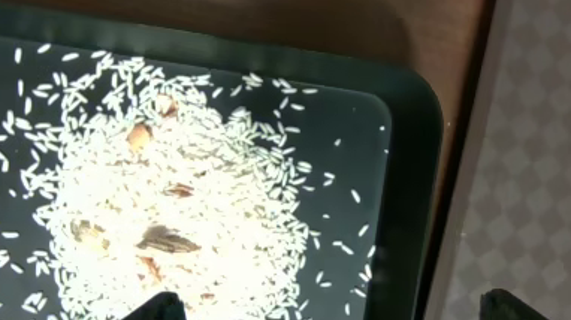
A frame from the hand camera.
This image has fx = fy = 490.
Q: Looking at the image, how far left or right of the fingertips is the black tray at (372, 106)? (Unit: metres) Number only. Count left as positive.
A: -0.022
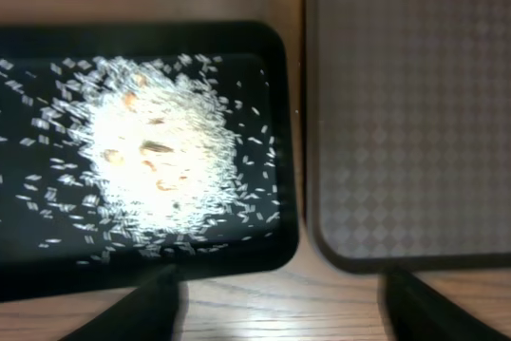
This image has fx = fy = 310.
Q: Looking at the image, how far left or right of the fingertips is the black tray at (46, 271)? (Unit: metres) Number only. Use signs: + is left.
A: 0.184
